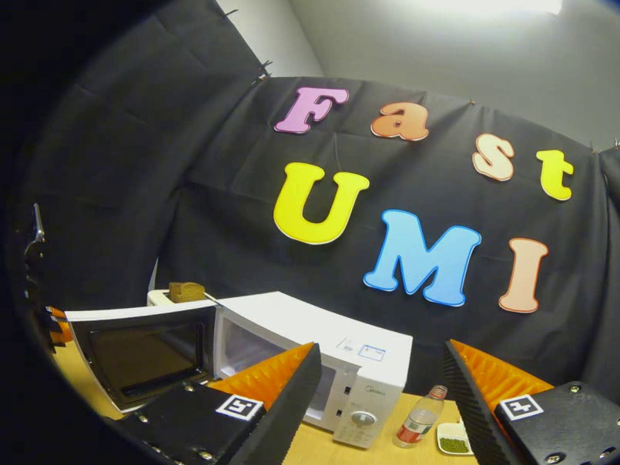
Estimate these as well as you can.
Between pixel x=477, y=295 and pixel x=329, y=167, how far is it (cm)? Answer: 75.8 cm.
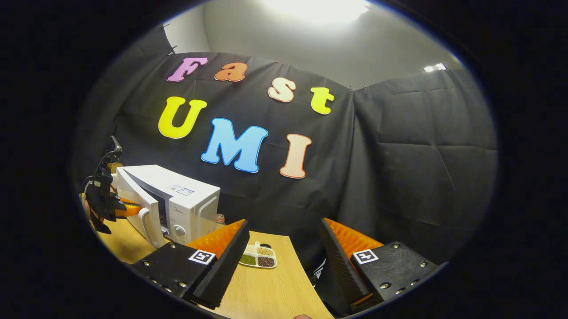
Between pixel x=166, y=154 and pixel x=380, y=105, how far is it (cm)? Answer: 138.4 cm.
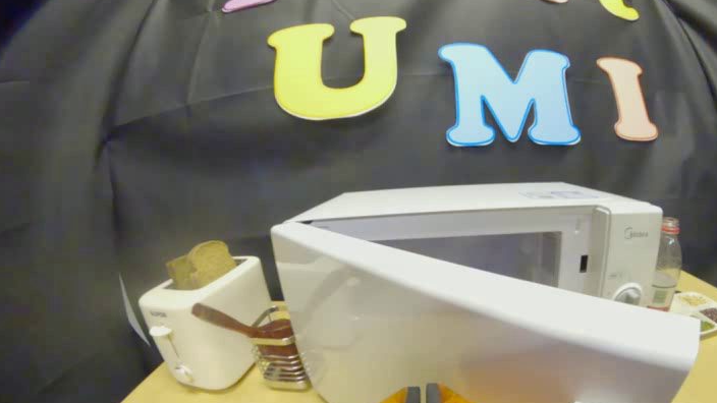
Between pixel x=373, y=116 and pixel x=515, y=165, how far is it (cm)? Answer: 37.9 cm.
